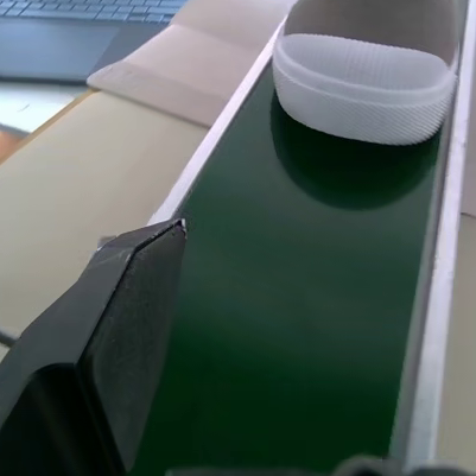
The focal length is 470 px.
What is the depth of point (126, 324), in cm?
6.9
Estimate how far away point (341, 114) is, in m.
0.157
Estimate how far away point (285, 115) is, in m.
0.175
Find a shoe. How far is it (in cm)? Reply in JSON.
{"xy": [366, 55], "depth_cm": 15.0}
